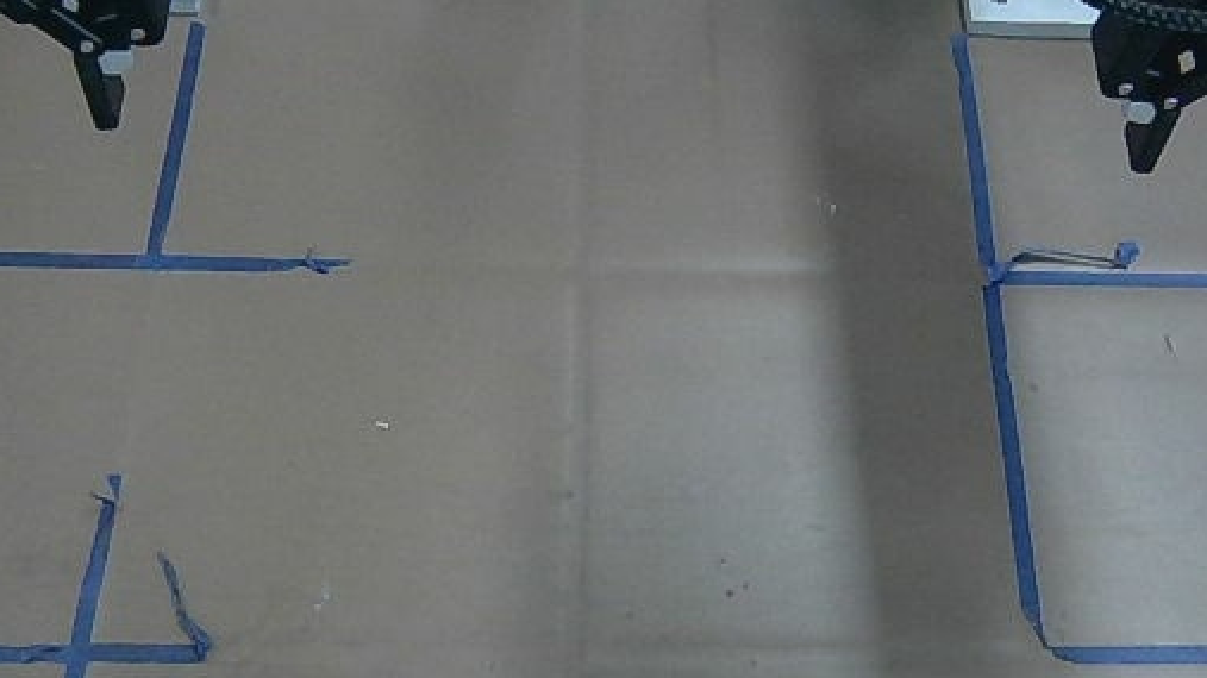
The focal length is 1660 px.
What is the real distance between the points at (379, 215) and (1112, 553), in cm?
46.6
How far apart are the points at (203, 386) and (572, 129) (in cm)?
27.4
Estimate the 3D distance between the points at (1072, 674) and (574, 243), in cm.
37.6
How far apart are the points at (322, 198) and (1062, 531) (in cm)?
47.3
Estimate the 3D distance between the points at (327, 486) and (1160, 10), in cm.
53.4
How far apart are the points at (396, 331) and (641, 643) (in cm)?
23.5
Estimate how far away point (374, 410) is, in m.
0.915
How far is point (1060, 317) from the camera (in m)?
0.976
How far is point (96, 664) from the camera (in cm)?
83.7
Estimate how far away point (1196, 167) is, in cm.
103.4
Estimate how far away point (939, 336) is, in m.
0.959
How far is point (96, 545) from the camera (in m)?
0.871
